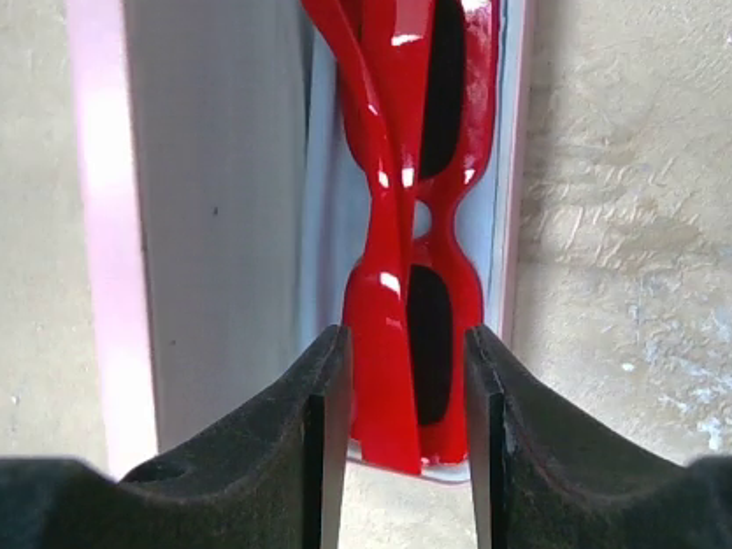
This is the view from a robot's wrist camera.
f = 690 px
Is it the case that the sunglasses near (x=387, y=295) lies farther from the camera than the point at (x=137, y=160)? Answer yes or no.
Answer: Yes
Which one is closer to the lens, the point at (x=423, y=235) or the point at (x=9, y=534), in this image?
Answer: The point at (x=9, y=534)
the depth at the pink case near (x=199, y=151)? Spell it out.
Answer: Six inches
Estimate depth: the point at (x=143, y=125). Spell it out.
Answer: Five inches
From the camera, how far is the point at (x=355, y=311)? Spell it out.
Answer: Eight inches
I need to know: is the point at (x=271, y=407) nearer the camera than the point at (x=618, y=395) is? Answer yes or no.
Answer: Yes
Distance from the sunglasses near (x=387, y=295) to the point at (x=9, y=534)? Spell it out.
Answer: Six inches
